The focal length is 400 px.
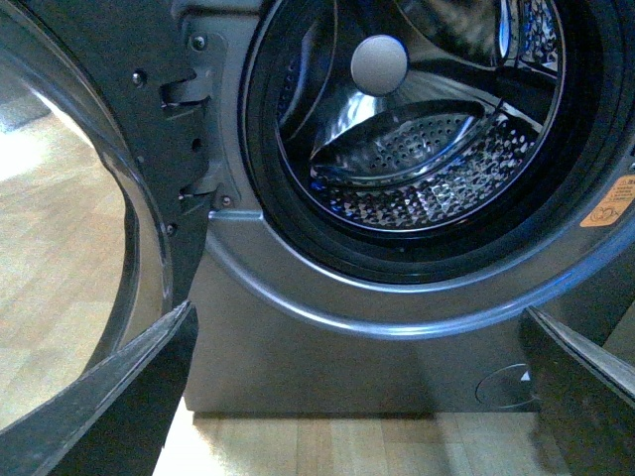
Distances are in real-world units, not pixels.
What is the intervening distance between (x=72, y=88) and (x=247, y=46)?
166 millimetres

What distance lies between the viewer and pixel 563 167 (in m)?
0.434

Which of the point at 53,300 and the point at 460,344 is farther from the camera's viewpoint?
the point at 53,300

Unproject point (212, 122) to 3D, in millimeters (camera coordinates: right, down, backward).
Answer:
(-96, -111, -362)

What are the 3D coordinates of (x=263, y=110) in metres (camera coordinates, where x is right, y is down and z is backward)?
(-0.049, -0.123, -0.365)

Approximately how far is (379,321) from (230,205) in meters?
0.248

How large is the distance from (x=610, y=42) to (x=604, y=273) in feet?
0.894

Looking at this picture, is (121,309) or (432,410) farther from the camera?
(432,410)

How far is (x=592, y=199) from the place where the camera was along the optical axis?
0.420 m

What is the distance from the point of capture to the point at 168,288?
0.887ft

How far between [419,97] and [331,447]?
0.673m

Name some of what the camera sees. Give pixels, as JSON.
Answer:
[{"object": "open washing machine", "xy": [328, 357]}]

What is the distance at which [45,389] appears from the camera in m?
0.677

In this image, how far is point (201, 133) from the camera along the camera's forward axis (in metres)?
0.347

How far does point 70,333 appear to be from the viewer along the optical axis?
79.0cm

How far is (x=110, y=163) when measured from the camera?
0.212m

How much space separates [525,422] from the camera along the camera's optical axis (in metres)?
0.660
